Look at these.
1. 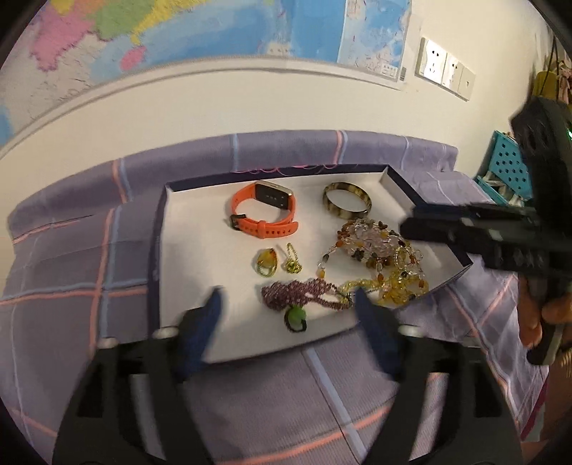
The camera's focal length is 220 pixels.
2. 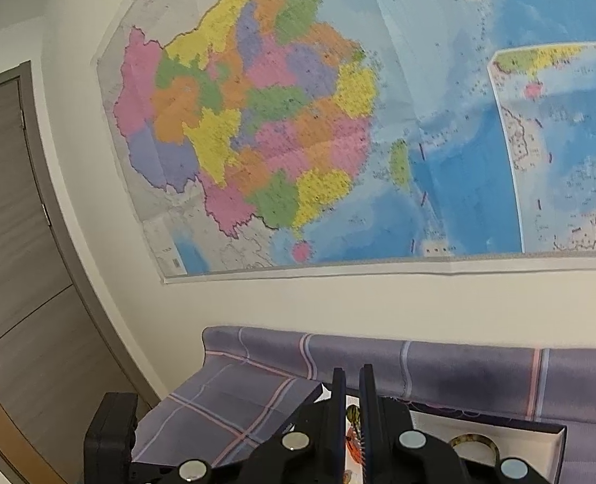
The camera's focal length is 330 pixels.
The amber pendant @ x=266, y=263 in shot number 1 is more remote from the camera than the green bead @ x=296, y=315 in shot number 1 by 2.8 centimeters.
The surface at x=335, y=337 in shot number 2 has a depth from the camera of 46.3 centimeters.
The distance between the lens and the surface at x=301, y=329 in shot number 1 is 14.9 centimeters.
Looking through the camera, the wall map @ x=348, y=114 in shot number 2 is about 32.3 centimeters away.
